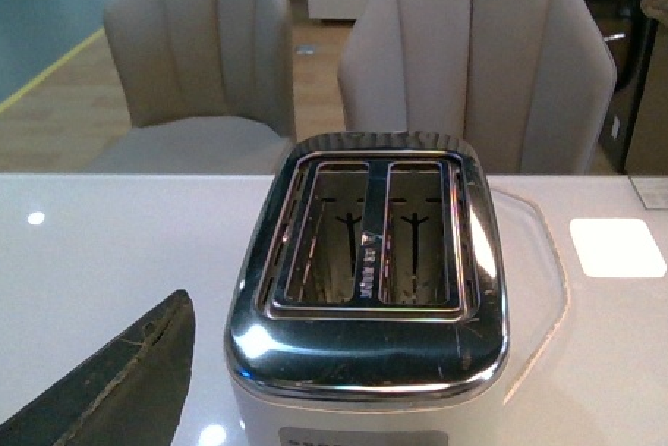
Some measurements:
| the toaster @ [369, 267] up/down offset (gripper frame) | 14.4 cm down |
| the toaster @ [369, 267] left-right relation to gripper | Left |
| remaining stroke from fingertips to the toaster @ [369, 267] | 19.6 cm |
